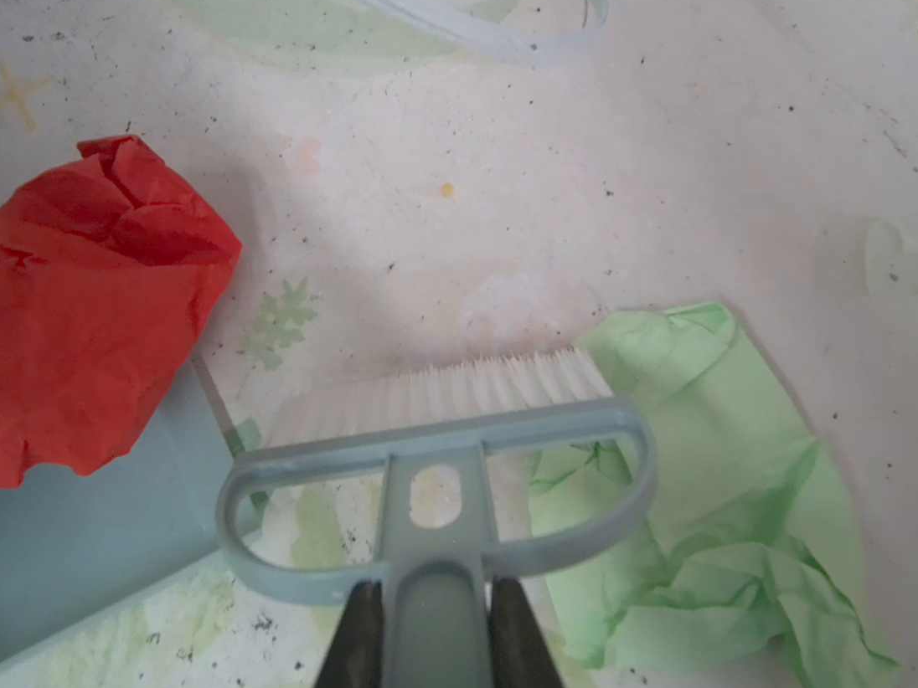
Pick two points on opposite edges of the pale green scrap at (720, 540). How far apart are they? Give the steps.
Physical span ≈ 10.8 cm
Edge pixels: (549, 591), (852, 502)
Span in pixels = √((852 - 549)² + (591 - 502)²) = 316 px
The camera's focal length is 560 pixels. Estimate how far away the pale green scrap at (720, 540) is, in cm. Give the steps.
Distance = focal length · physical span / span in pixels = 560 · 10.8 / 316 = 19.1 cm
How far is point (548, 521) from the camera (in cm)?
19.3
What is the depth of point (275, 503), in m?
0.20
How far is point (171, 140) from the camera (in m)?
0.23
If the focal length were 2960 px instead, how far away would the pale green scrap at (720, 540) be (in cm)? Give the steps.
Distance = focal length · physical span / span in pixels = 2960 · 10.8 / 316 = 101.2 cm
